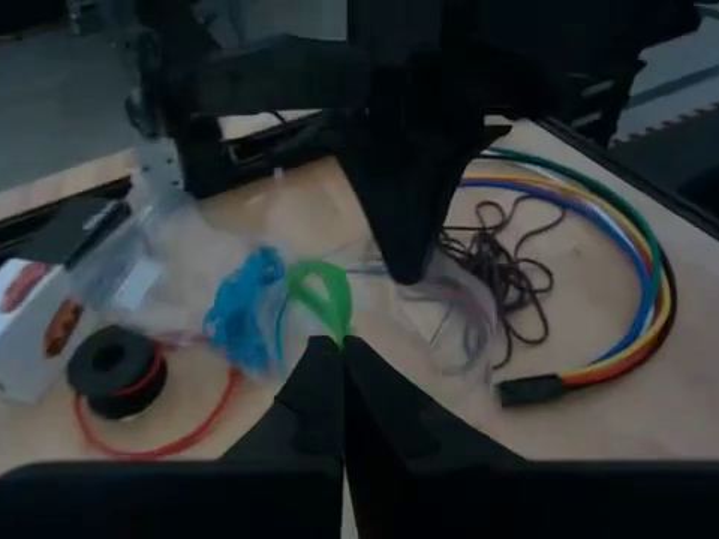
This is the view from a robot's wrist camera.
the black spool located at column 113, row 364 how wide
(in cm) Round it. Reply in plain English.
Answer: Probably around 7 centimeters.
Give me the range from the camera to the black spool located at column 113, row 364. (in cm) Round it. Reply in plain English.
Answer: Its depth is about 37 centimeters.
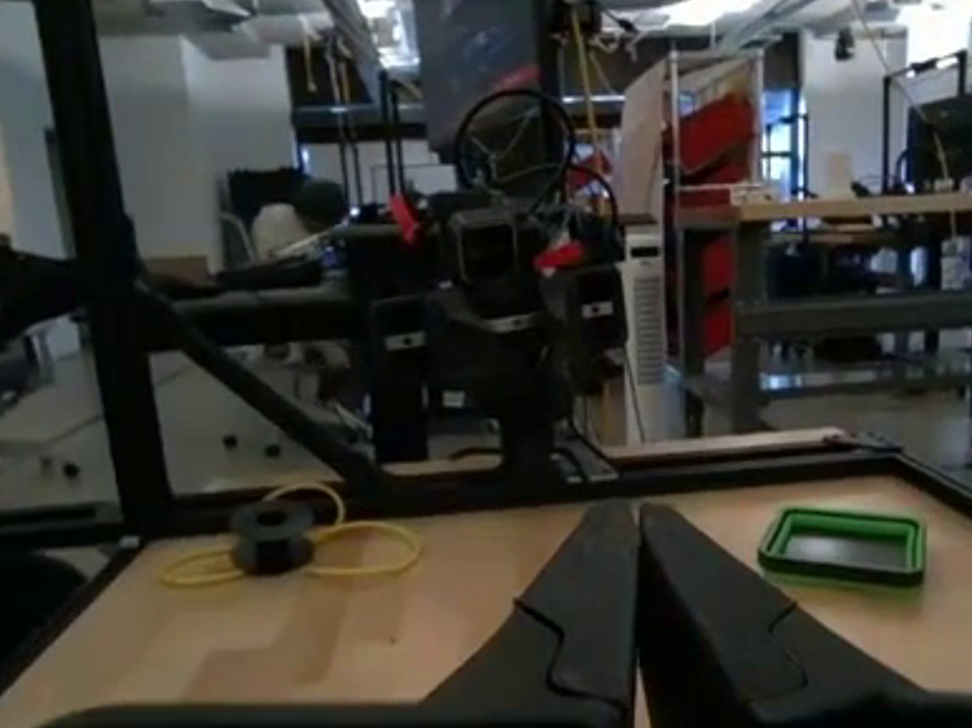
the small black spool how wide
(in cm) Round it. Reply in plain English.
Answer: Probably around 6 centimeters.
Give me the range from the camera to the small black spool. (in cm) Round it. Reply in plain English.
Answer: Its depth is about 65 centimeters.
